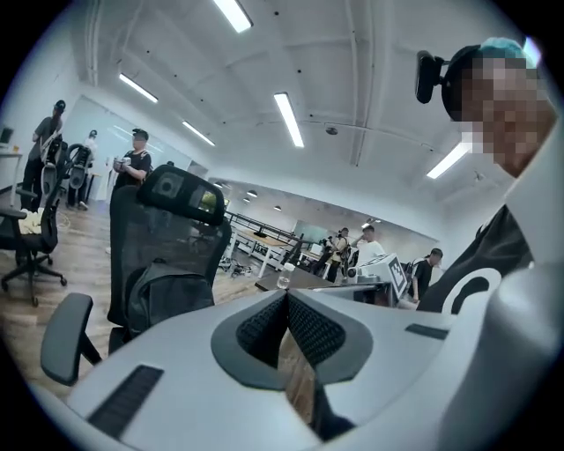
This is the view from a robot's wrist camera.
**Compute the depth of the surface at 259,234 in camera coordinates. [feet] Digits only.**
10.4

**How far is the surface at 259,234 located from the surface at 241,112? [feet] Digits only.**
11.6

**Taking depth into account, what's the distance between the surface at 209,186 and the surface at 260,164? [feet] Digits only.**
12.9

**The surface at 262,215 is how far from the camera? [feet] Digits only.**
20.3

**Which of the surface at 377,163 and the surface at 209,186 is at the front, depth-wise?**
surface at 209,186

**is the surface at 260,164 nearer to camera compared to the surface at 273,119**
no

